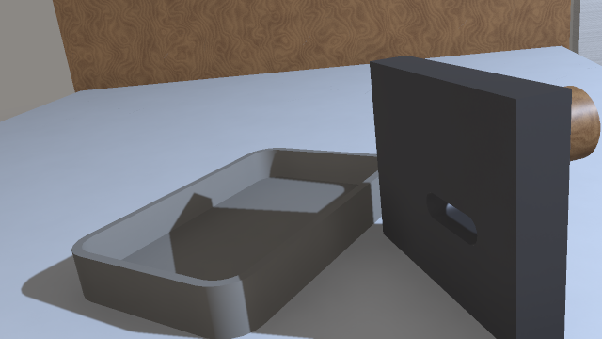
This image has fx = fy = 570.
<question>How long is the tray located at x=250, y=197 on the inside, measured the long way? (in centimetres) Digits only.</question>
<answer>17.6</answer>
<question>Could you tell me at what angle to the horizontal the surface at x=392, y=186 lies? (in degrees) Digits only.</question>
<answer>90</answer>
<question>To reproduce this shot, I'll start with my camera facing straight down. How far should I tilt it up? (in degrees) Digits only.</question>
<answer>72</answer>
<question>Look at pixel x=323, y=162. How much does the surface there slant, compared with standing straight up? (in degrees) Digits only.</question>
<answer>0</answer>
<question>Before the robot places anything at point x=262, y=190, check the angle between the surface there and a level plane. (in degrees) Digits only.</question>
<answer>0</answer>
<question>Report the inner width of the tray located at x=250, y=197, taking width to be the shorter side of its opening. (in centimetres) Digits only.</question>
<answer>10.8</answer>
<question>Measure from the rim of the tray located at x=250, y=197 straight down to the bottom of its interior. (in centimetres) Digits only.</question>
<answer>2.2</answer>
